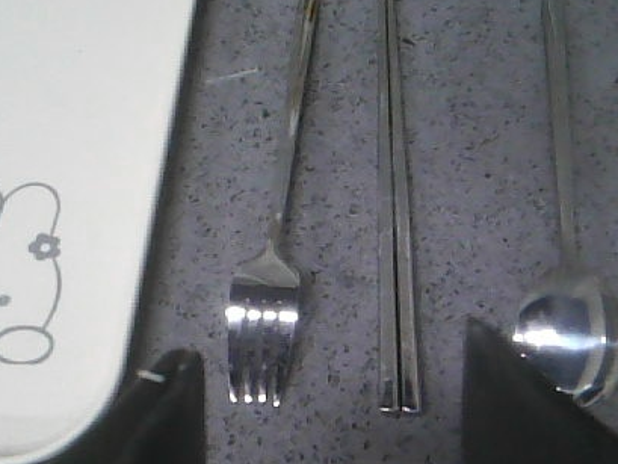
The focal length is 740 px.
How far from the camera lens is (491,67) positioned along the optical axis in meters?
0.314

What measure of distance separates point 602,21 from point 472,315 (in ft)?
0.500

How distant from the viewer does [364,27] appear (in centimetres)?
32.7

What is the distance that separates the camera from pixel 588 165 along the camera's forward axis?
290 millimetres

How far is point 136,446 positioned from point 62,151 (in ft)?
0.780

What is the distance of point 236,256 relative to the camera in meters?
0.279

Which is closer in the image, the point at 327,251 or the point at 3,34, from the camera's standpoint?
the point at 327,251

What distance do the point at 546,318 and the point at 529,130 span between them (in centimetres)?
8.0

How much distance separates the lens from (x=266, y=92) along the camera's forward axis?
0.312 m

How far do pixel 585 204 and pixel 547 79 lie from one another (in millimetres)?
61

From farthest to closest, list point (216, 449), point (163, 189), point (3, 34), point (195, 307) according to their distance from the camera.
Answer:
point (3, 34) > point (163, 189) > point (195, 307) > point (216, 449)

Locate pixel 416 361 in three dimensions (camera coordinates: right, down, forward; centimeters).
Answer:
(3.7, 4.4, 25.6)

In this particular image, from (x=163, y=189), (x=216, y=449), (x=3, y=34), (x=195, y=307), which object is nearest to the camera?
(x=216, y=449)

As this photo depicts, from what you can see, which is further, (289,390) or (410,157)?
(410,157)

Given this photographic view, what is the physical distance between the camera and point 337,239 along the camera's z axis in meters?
0.280

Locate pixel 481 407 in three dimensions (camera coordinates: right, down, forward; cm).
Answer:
(2.4, 2.4, 10.4)

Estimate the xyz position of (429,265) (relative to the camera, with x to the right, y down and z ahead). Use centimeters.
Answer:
(4.4, 1.2, 27.3)

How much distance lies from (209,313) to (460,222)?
99 mm

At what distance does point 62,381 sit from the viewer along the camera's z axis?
0.258m

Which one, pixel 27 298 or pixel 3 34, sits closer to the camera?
pixel 27 298

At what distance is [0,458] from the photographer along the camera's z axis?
237 mm

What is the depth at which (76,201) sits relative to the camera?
0.954ft
